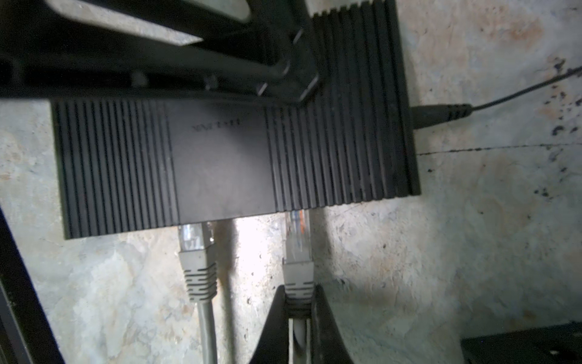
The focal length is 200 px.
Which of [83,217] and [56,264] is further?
[56,264]

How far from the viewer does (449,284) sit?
0.306 feet

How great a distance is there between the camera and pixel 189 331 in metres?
0.107

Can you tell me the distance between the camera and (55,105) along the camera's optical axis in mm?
84

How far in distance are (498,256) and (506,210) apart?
0.020 m

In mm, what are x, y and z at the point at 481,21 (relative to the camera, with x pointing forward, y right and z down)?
(92, 82, -66)

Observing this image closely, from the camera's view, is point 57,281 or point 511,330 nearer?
point 511,330

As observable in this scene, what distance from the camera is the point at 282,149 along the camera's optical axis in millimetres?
77

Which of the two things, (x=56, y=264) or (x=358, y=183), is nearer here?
(x=358, y=183)

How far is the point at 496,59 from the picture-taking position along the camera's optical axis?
3.60 inches

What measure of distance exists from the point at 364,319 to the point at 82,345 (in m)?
0.154

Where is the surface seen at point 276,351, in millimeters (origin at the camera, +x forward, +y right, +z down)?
(60, -7, 47)

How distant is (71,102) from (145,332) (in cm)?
11.0

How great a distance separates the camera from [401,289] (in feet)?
0.313

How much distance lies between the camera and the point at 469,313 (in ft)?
0.303

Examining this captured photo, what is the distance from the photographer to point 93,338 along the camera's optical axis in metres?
0.113

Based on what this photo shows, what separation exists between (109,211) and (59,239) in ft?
0.224

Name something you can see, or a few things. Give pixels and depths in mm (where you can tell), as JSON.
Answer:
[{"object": "ribbed black plastic switch", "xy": [220, 164], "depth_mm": 79}, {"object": "clear grey-booted plug", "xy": [297, 249]}]
